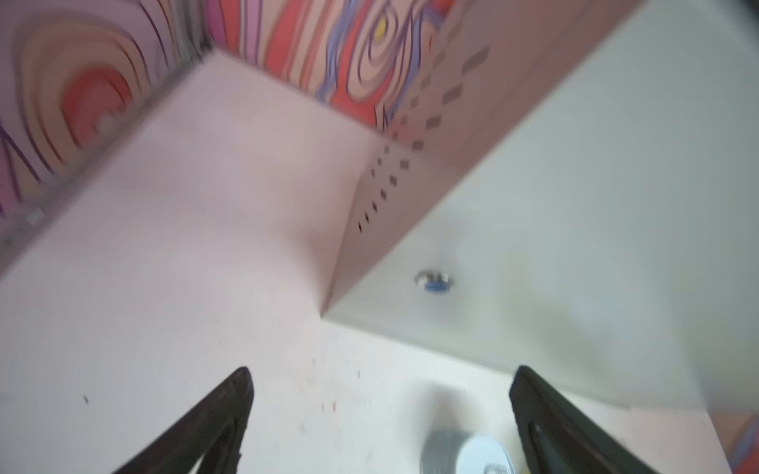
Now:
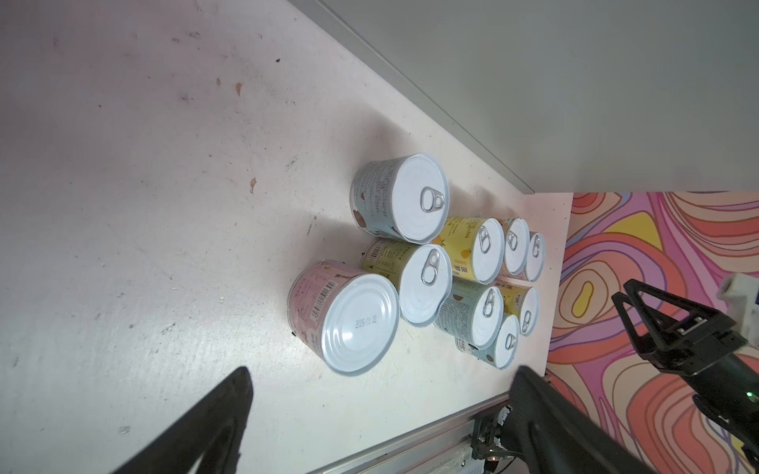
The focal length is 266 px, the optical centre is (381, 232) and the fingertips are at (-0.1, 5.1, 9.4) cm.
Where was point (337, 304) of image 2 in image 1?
out of view
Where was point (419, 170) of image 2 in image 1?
[479, 450]
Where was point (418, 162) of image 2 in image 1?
[474, 443]
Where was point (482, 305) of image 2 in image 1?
out of view
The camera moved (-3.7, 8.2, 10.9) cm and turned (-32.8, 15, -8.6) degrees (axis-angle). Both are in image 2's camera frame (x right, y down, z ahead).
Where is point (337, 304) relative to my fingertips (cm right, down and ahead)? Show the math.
Same point in image 1: out of view, so can't triangulate
Depth by eye ≈ 18.9 cm
Right of the camera ≈ -3.2 cm
Down from the camera ≈ 4.8 cm
Offset = (right, down, depth) - fingertips = (-3.2, 4.8, 18.9) - (-0.1, 5.1, 9.4) = (-3.1, -0.3, 9.5) cm
If I closed now, would that point be between the fingertips? no
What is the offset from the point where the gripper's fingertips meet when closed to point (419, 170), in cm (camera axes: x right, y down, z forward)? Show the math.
Same point in image 1: (479, 450)
Lens distortion: small, but non-square pixels can throw off triangulation
Depth by eye ≈ 23.2 cm
Right of the camera ≈ 3.3 cm
Down from the camera ≈ -5.1 cm
Offset = (right, down, depth) - fingertips = (3.3, -5.1, 23.2) - (-0.1, 5.1, 9.4) = (3.4, -10.2, 13.8) cm
If I closed now, would that point be between the fingertips? no
